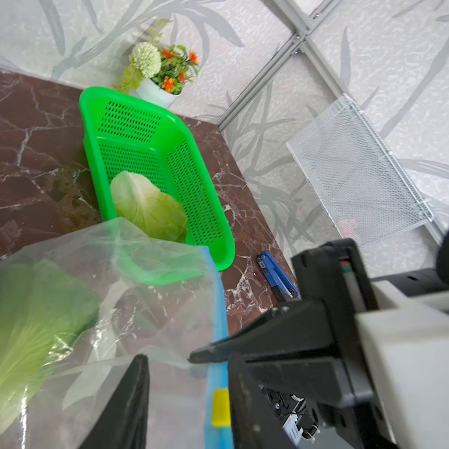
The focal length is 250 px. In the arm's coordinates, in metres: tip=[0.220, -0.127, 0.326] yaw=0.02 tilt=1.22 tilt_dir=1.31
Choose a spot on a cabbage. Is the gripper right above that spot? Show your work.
Cabbage: at (146, 206)
Going straight down, the gripper lands at: (28, 409)
Error right in the picture ≈ 0.068 m
Error up in the picture ≈ 0.260 m
Picture right, in the arm's axes = (cos(yaw), sin(yaw)) = (cos(0.02), sin(0.02)) = (1.000, 0.020)
Picture up, in the arm's axes = (-sin(yaw), cos(yaw)) = (-0.020, 1.000)
Move = error right × picture right + error up × picture up = 0.068 × (1.000, 0.020) + 0.260 × (-0.020, 1.000) = (0.063, 0.261) m
Target = tip + move = (0.220, -0.127) + (0.063, 0.261) = (0.283, 0.134) m
Length of the move = √(0.063² + 0.261²) = 0.268 m
Lined up (within 0.02 m)? 0.268 ≥ 0.02, so no
